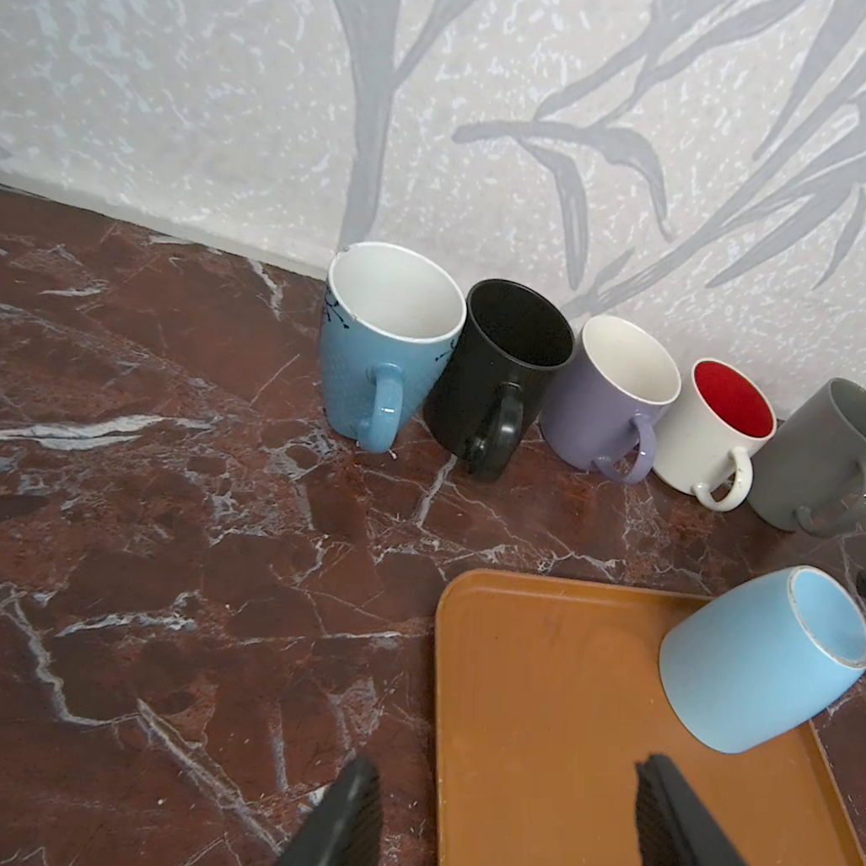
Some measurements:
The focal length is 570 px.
> If the arm must stay on the far side of the plain light-blue cup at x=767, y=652 from the black mug at x=503, y=395, which side of the plain light-blue cup should it be on, left or right?
Right
> Facing the lens head-on, would the plain light-blue cup be off to your right or left?
Left
